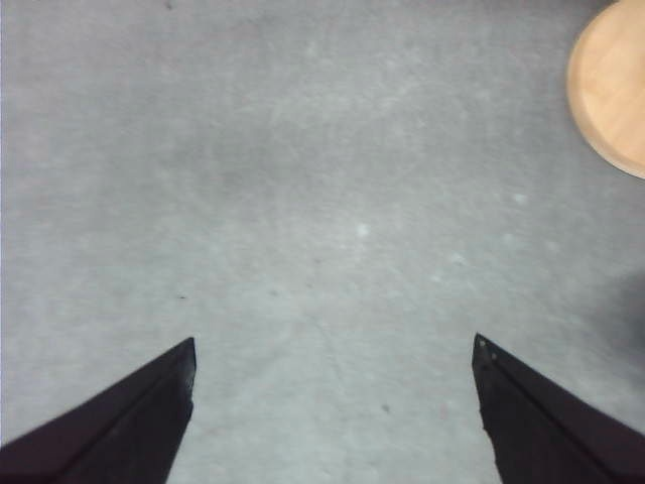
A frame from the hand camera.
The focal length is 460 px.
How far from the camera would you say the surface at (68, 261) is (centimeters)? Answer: Looks like 37.5 cm.
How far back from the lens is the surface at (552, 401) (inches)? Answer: The depth is 3.6 in.
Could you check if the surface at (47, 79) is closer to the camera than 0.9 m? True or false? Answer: True
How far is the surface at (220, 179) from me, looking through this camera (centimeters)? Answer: Its depth is about 37.6 cm.
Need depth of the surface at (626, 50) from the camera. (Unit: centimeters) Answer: About 35.7 cm.
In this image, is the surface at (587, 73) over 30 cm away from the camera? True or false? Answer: True
